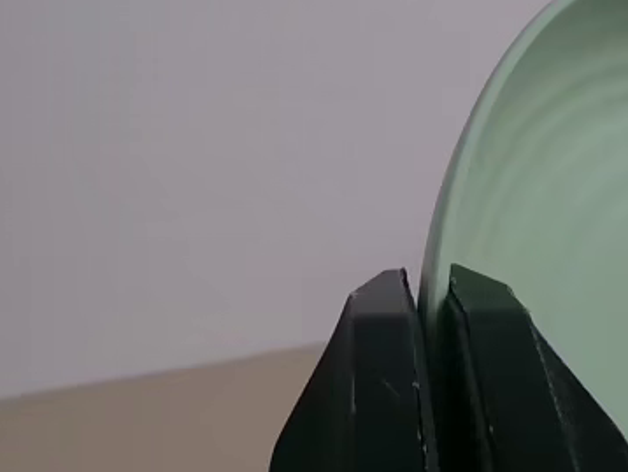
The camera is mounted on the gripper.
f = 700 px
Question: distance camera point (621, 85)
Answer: Depth: 14.1 centimetres.

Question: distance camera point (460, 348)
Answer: Depth: 7.5 centimetres.

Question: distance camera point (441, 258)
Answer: Depth: 9.0 centimetres.

